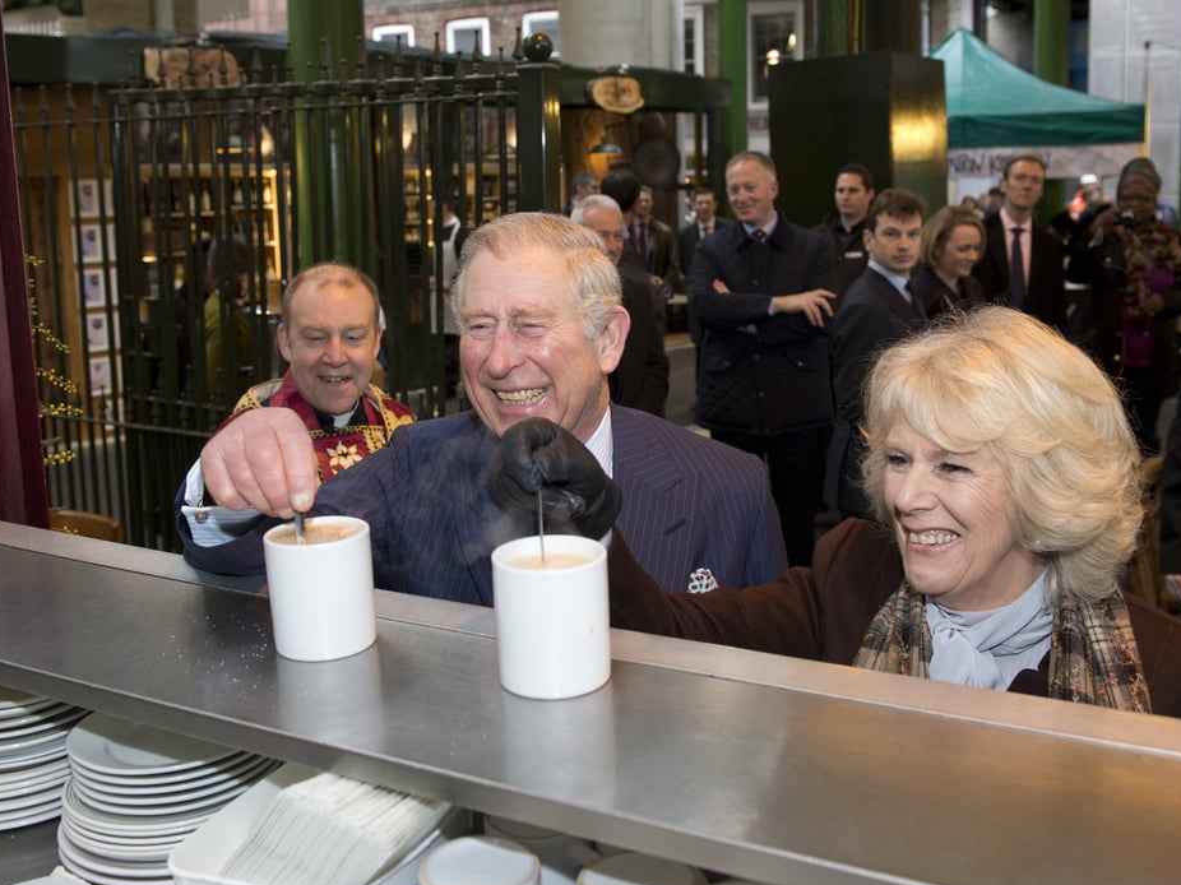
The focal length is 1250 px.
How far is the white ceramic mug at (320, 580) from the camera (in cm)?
152.4
